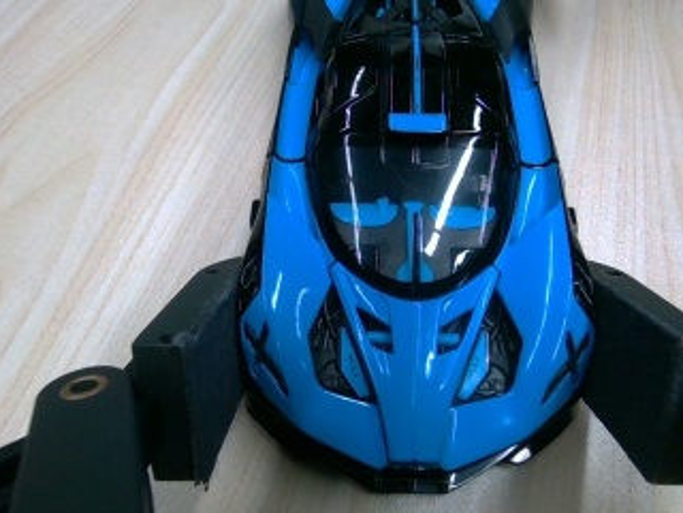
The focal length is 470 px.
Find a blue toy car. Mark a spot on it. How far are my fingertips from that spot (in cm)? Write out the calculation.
Where the fingertips would meet: at (404, 287), depth ≈ 11.4 cm
Blue toy car: at (417, 332), depth ≈ 7.4 cm
Forward = object depth − fingertip depth = 7.4 − 11.4 = -4.0 cm
Right of the fingertips ≈ -0.1 cm
Down from the fingertips ≈ 0.5 cm
Distance = √(forward² + right² + down²) = √((-4.0)² + (-0.1)² + 0.5²) = 4.0 cm
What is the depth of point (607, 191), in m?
0.124
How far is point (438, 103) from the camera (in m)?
0.086
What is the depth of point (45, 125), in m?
0.136
